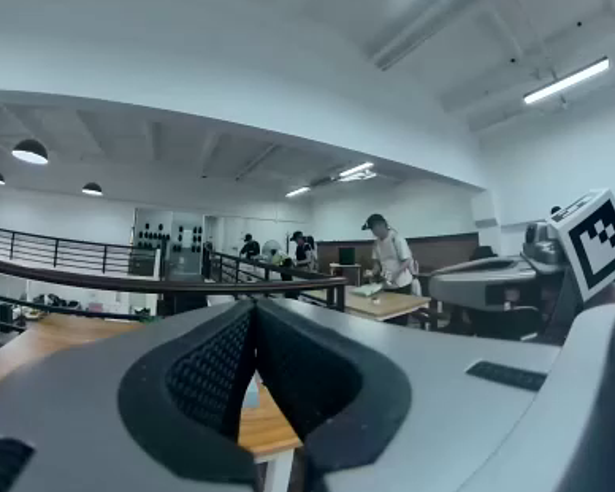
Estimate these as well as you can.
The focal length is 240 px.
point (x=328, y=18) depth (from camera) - 6.2 feet
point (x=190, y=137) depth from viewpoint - 14.9 feet
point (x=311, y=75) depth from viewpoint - 6.2 feet
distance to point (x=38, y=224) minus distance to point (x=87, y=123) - 3.5 feet
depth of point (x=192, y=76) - 4.3 feet
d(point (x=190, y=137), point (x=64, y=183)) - 13.4 feet
